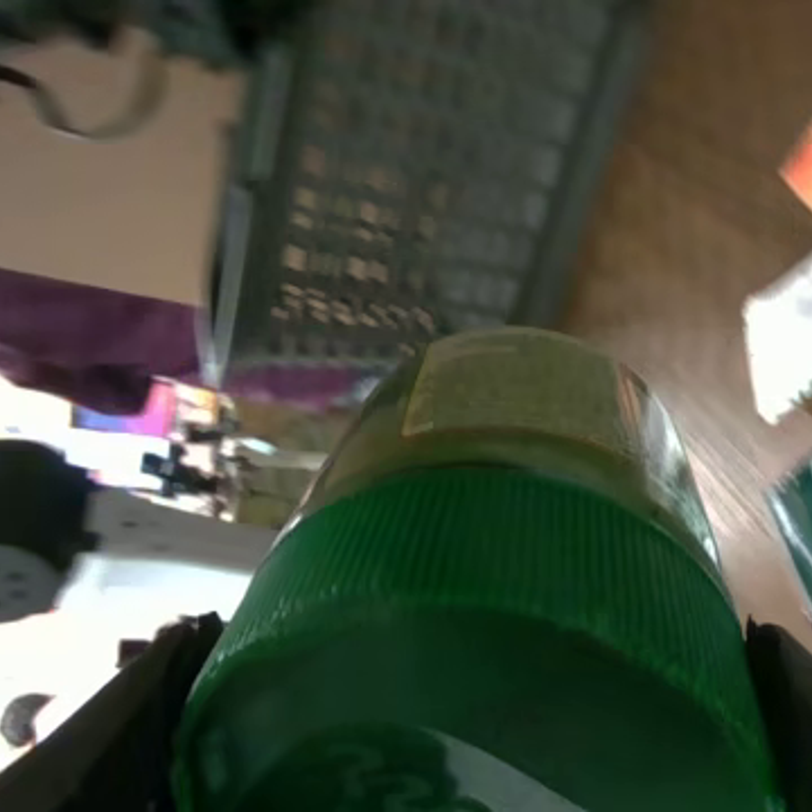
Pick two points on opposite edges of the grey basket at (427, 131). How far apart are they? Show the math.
Physical size ≈ 29.1 cm
Edge pixels: (226, 191), (592, 191)
Apparent size = 592 - 226 = 366 px
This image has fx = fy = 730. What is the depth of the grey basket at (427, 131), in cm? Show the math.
Distance = focal length · physical size / apparent size = 730 · 29.1 / 366 = 58.0 cm
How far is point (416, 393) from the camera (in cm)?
12.1
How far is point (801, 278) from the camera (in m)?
0.388
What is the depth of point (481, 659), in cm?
7.3
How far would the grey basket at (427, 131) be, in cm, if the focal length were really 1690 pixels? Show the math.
Distance = focal length · physical size / apparent size = 1690 · 29.1 / 366 = 134.4 cm
